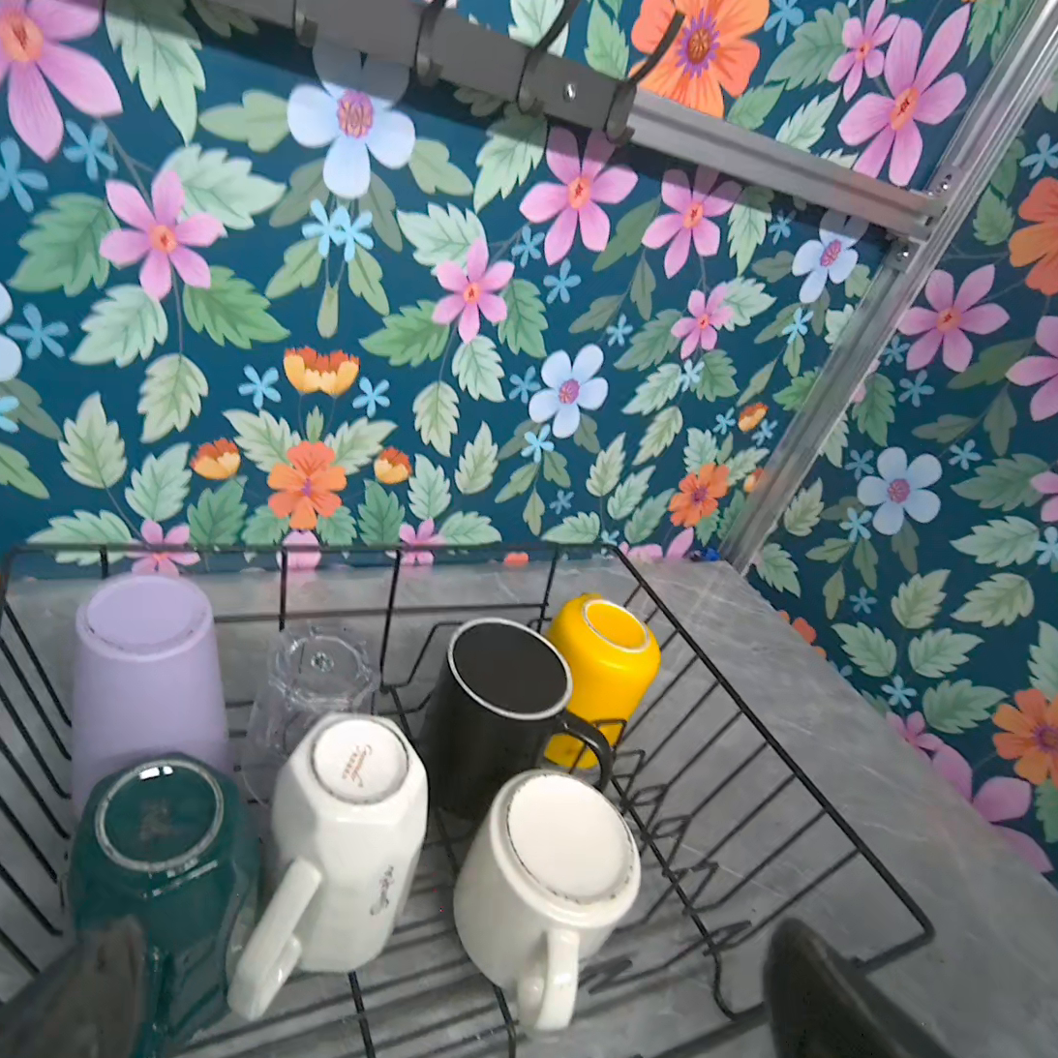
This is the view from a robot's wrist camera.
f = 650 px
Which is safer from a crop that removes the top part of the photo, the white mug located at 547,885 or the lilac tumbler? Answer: the white mug
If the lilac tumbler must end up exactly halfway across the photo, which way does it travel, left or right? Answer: right
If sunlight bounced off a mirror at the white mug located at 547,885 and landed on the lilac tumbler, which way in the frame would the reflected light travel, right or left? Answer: left
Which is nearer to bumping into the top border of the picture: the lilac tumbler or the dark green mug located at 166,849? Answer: the lilac tumbler
